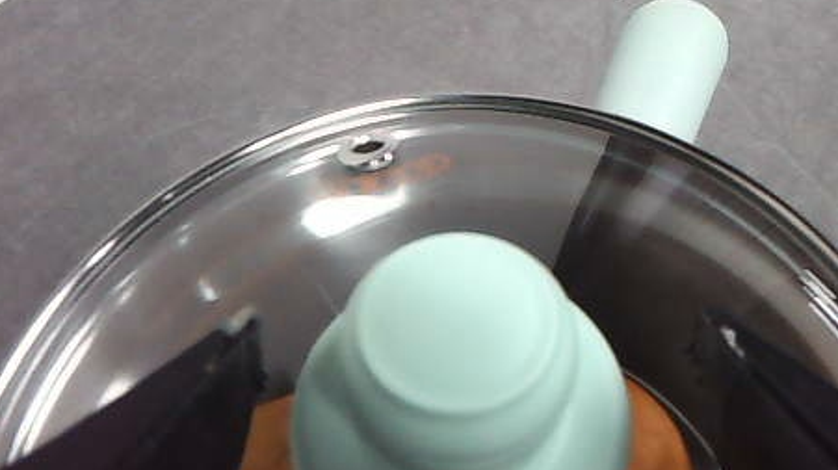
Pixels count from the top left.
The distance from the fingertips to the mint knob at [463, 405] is 1.9 centimeters.
